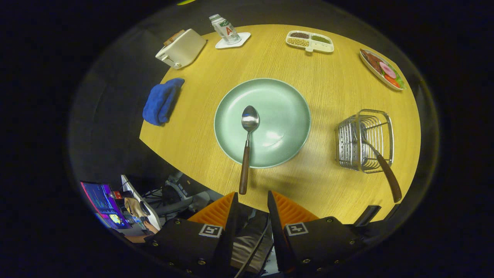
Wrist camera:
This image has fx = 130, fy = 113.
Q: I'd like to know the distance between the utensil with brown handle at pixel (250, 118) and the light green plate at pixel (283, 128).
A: 7.6 centimeters.
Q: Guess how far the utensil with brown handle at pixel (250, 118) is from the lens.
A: 27.1 centimeters.
